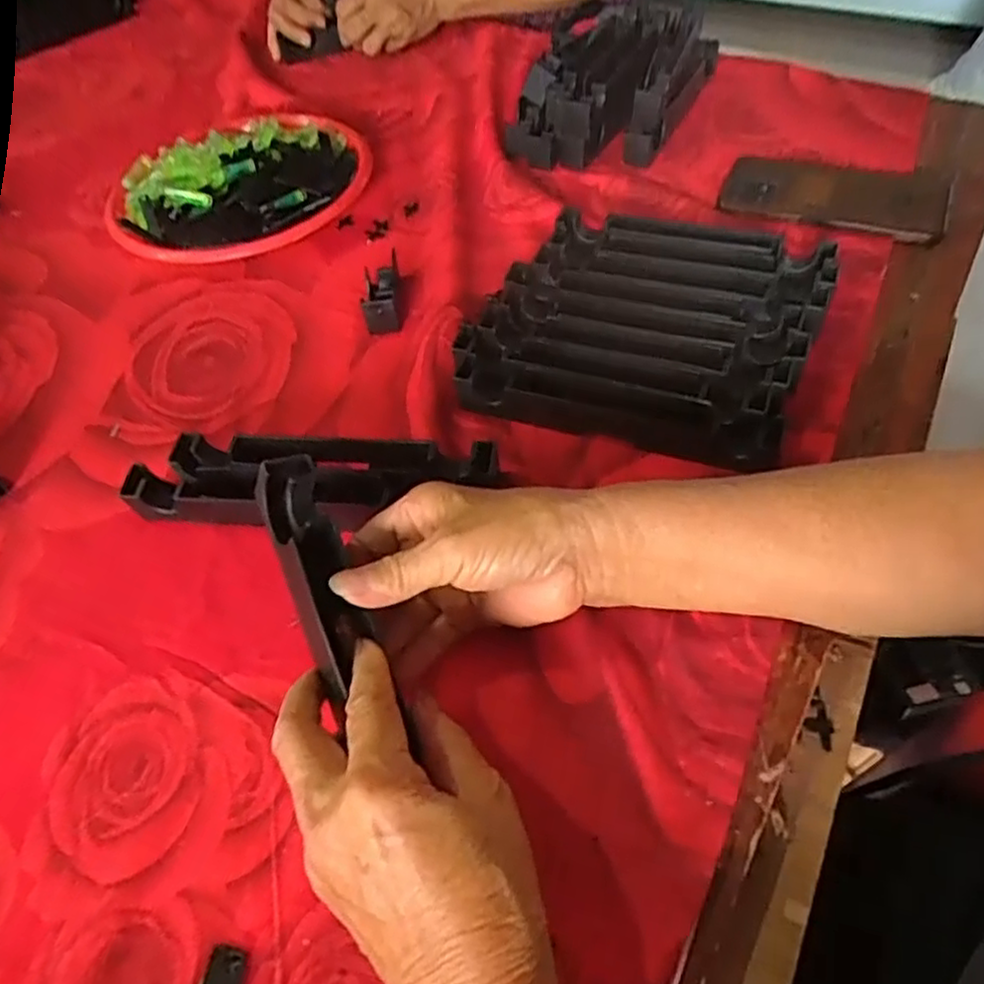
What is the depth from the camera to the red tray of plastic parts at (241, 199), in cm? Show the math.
Opposite edges: (109, 227), (370, 154)
True size parallel to the image plane ≈ 24.0 cm
Apparent size = √((370 - 109)² + (227 - 154)²) = 271 px
Focal length ≈ 710 px
Distance = focal length · true size / apparent size = 710 · 24.0 / 271 = 62.9 cm
